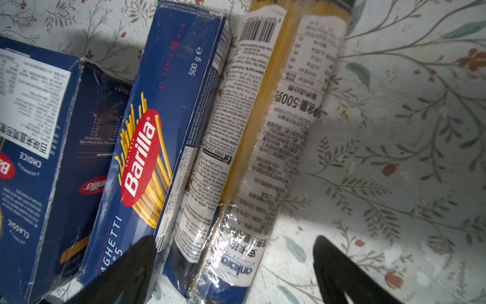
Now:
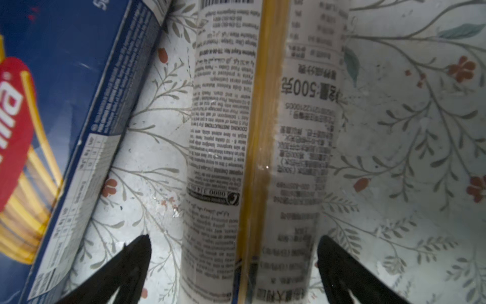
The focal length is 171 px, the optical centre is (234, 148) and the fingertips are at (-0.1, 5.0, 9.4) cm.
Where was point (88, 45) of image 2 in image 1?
[186, 96]
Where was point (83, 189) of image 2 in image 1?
[180, 182]
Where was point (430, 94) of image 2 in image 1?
[445, 85]
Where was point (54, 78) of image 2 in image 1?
[170, 116]
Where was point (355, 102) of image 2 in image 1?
[370, 102]
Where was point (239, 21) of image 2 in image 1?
[258, 52]
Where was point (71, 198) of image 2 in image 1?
[174, 187]
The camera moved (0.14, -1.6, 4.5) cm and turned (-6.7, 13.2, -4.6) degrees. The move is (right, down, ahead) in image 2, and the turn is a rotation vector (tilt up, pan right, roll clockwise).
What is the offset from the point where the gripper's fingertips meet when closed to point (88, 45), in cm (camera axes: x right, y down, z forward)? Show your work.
Same point in image 1: (186, 96)
Lens distortion: small
Without the rotation = (186, 96) rotated by (6.7, -13.2, 4.6) degrees = (142, 61)
Shift in x = 142 - 88 = 54 px
Pixels from centre = 142 - 234 = -92 px
Depth = (focal length * move right - pixels from centre * move ahead) / shift = (171 * 0.14 - (-92) * 4.5) / 54 = (23.94 - (-414)) / 54 = 437.94 / 54 = 8.1 cm
Right of the camera: about -6.9 cm
Down from the camera: about -4.6 cm
Offset = (right, down, depth) - fingertips = (-6.9, -4.6, 8.1) - (-0.1, 5.0, 9.4) = (-6.8, -9.6, -1.3) cm
Is that point where the fingertips would close? no
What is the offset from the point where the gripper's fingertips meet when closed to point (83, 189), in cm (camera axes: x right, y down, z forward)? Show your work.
Same point in image 1: (180, 182)
Lens distortion: small
Without the rotation = (180, 182) rotated by (6.7, -13.2, 4.6) degrees = (132, 158)
Shift in x = 132 - 83 = 49 px
Pixels from centre = 132 - 234 = -102 px
Depth = (focal length * move right - pixels from centre * move ahead) / shift = (171 * 0.14 - (-102) * 4.5) / 49 = (23.94 - (-459)) / 49 = 482.94 / 49 = 9.9 cm
Right of the camera = (x - centre x) * depth / focal length = (83 - 234) * 9.9 / 171 = -8.7 cm
Down from the camera = (y - centre y) * depth / focal length = (189 - 148) * 9.9 / 171 = 2.4 cm
Offset = (right, down, depth) - fingertips = (-8.7, 2.4, 9.9) - (-0.1, 5.0, 9.4) = (-8.6, -2.6, 0.5) cm
Is that point where the fingertips would close? no
